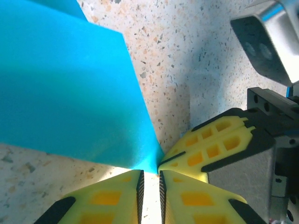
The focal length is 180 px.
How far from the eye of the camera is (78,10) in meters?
0.07

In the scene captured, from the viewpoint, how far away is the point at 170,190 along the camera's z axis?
2.68 inches

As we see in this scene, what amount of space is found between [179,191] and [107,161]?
0.04m

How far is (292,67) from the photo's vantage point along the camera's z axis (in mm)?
81

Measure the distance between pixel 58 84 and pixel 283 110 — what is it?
120 mm

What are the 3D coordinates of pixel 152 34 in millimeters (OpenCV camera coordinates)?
(2, -45, 106)

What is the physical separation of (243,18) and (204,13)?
56 mm

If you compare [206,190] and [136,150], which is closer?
[206,190]

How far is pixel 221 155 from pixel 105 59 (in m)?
0.08

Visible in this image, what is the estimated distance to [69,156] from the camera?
0.08 metres

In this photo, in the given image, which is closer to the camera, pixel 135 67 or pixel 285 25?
pixel 285 25

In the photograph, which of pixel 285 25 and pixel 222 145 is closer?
pixel 285 25

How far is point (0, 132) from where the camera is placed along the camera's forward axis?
6.2cm

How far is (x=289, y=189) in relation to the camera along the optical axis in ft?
0.34

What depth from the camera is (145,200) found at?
4.93 inches

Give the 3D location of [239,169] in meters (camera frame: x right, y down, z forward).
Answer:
(0.046, 0.029, 0.091)

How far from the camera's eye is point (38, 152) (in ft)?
0.24

